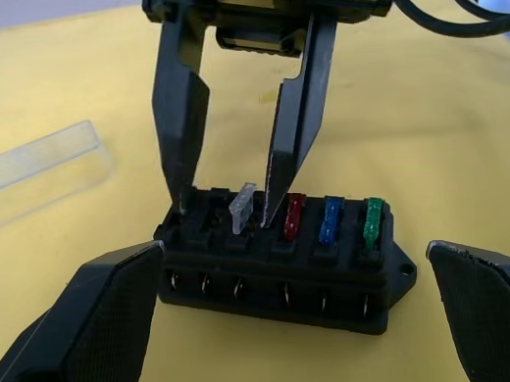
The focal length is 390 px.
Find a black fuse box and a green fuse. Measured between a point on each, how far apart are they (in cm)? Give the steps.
Black fuse box: at (339, 285), depth ≈ 13.4 cm
Green fuse: at (374, 204), depth ≈ 13.3 cm
Offset across the image ≈ 3.0 cm
Depth offset = 13.4 - 13.3 = 0.1 cm
Distance = √(offset across the image² + depth offset²) = √(3.0² + 0.1²) = 3.0 cm
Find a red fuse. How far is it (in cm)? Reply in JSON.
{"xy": [295, 199], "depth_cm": 14.9}
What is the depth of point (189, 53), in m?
0.15
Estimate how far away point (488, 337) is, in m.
0.07
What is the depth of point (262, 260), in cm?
13.9
